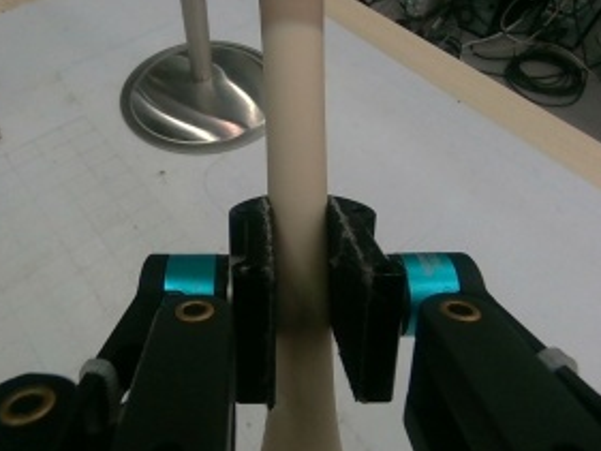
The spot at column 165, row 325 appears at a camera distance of 0.06 metres.
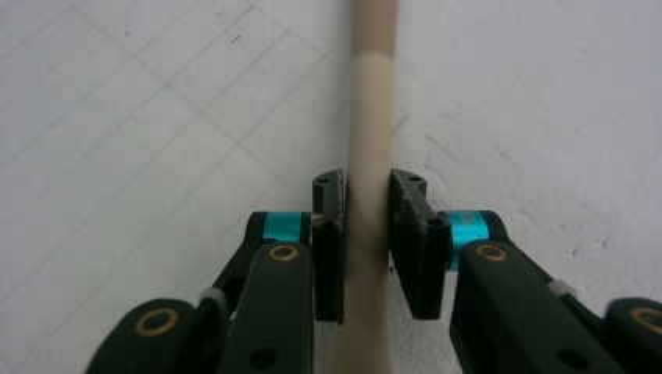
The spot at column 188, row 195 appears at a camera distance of 0.12 metres.
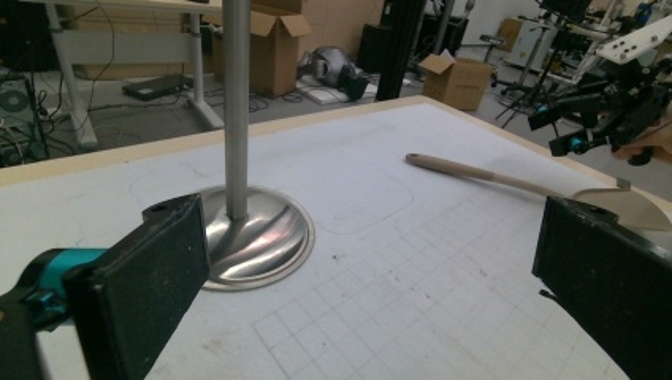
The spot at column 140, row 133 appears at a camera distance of 1.69 metres.
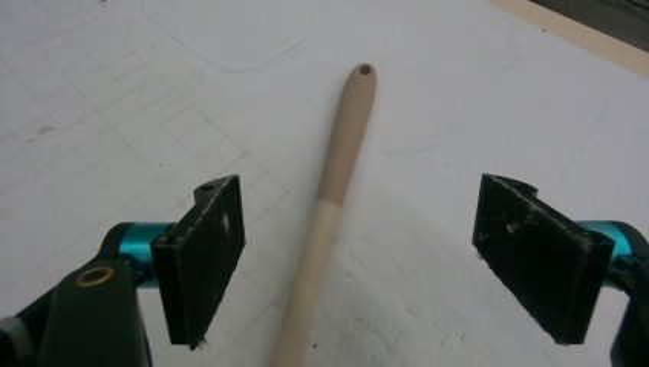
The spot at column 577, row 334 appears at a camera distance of 0.07 metres.
